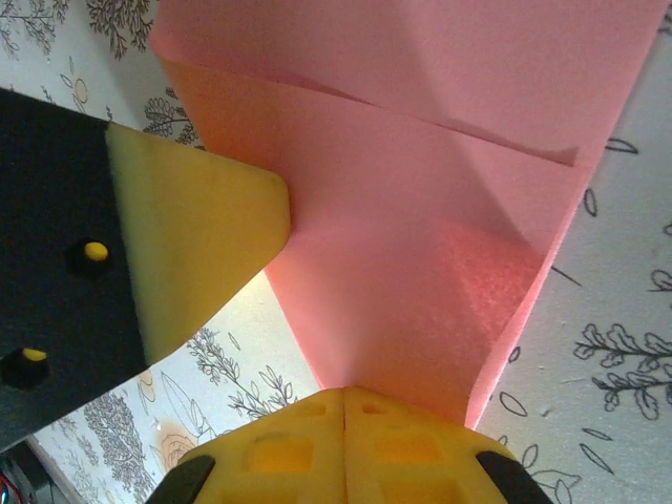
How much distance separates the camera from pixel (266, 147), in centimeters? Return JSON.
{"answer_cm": 8.9}
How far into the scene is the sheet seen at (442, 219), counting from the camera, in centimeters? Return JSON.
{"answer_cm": 6.9}
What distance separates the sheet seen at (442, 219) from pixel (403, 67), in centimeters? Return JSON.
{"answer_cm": 2.6}
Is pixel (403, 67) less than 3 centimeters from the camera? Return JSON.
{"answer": false}
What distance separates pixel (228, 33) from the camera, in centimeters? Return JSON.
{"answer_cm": 8.8}
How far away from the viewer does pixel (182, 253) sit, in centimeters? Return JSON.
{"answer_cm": 6.2}
